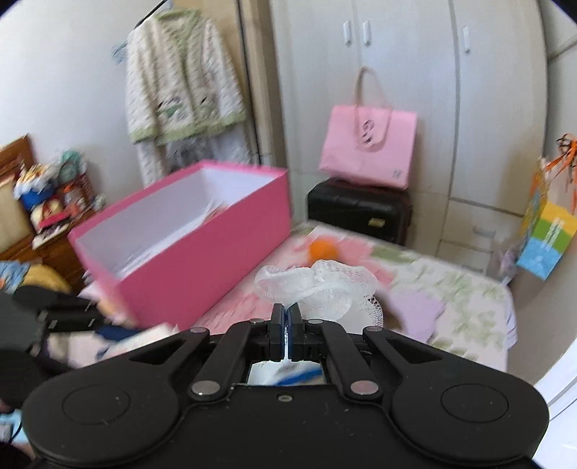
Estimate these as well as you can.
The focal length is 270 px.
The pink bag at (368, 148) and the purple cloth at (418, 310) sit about 678 mm from each other.
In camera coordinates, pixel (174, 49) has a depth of 848 mm.
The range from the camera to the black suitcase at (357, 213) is 854 mm.
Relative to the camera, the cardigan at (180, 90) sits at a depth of 946 mm.
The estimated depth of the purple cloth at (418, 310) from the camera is 289 mm.
